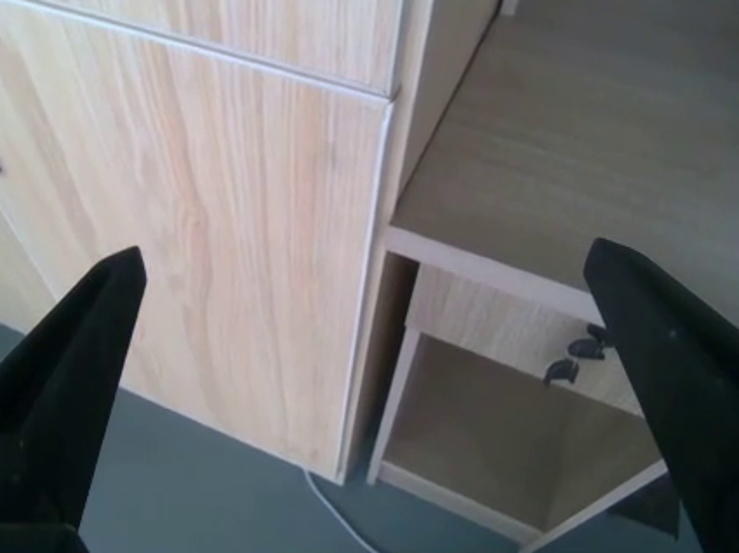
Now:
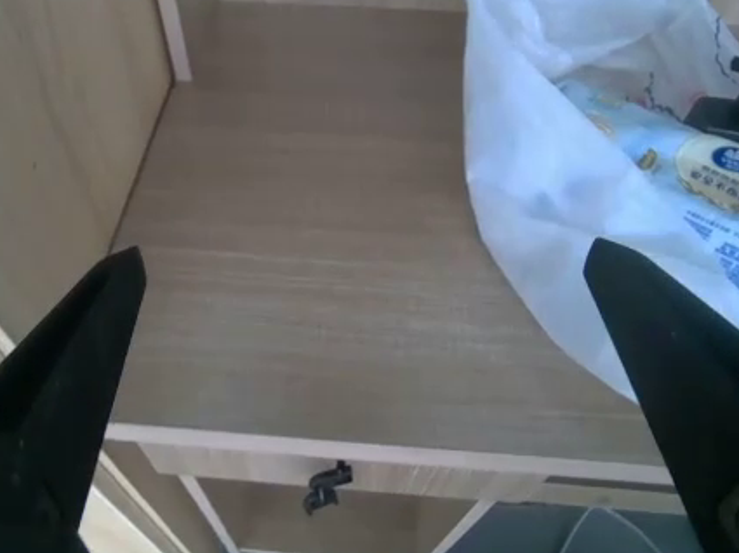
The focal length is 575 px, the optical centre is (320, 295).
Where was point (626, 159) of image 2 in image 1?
out of view
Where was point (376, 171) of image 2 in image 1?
[676, 121]
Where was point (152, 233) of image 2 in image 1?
[466, 118]
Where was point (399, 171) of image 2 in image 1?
[698, 126]
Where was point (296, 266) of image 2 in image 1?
[596, 174]
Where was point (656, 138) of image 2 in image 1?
out of view
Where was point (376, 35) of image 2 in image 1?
[687, 14]
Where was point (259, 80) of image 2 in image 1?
[574, 28]
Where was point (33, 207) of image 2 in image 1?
[443, 53]
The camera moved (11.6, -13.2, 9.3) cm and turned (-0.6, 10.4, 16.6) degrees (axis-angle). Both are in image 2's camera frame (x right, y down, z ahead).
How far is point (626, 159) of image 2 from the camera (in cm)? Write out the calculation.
Match in image 1: out of view, so can't triangulate
Depth ≈ 30.0 cm
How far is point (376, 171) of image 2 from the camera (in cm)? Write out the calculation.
Match in image 1: (676, 121)
Lens distortion: small
Corrected for the turn = (676, 121) rotated by (0.6, -10.4, -16.6) degrees = (489, 55)
Parallax in y = 55 - 171 = -116 px
Pixels from centre = 55 - 295 = -240 px
Depth = (focal length × move down - pixels from centre × move ahead) / parallax = (575 × (-13.2) - (-240) × 9.3) / (-116) = (-7590 - (-2232)) / (-116) = -5358 / (-116) = 46.2 cm
